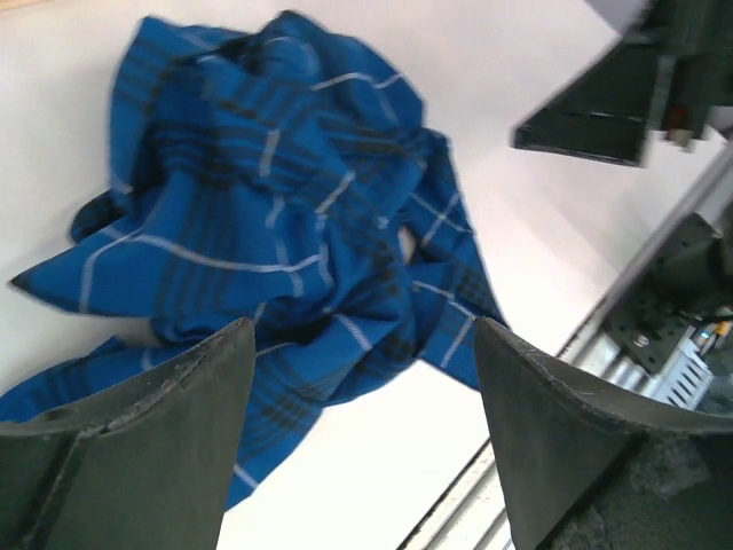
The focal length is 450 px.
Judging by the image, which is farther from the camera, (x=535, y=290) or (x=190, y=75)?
(x=535, y=290)

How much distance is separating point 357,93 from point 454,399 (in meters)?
0.252

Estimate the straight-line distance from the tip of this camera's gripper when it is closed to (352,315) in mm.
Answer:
127

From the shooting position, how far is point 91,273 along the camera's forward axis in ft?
0.780

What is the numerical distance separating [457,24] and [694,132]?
14.19 inches

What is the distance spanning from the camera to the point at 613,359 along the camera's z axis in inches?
16.56

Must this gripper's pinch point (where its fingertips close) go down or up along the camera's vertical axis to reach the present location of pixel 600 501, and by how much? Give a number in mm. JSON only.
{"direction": "down", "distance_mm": 17}

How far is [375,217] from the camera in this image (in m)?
0.289

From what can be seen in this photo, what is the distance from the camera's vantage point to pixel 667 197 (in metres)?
0.510

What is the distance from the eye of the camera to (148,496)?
78mm

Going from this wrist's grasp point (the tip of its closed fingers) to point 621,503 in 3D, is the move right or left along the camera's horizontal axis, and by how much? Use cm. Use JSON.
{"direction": "right", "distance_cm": 3.9}

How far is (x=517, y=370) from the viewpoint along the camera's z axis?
106mm

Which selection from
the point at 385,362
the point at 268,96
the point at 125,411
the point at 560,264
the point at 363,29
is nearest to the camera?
the point at 125,411

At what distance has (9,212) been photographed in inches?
13.06

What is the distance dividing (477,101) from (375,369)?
32.9 cm

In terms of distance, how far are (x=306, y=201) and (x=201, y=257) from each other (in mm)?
66

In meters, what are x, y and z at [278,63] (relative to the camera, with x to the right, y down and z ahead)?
(-0.050, -0.117, 0.245)

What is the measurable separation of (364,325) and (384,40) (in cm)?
35.2

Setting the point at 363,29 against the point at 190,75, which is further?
the point at 363,29

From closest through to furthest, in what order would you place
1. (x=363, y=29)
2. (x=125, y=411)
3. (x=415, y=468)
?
(x=125, y=411) → (x=415, y=468) → (x=363, y=29)

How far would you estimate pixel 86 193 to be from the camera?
0.350 meters

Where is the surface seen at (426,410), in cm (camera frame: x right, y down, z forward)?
(4.6, 11.0, 36.2)

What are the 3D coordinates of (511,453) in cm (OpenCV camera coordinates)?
(3.6, 4.5, 11.2)

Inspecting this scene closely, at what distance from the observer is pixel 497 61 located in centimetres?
51.1

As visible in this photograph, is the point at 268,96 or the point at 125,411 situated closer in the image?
the point at 125,411

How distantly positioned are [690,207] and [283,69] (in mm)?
501

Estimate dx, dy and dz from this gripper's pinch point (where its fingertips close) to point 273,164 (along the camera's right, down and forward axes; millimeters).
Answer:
(-50, -78, 90)
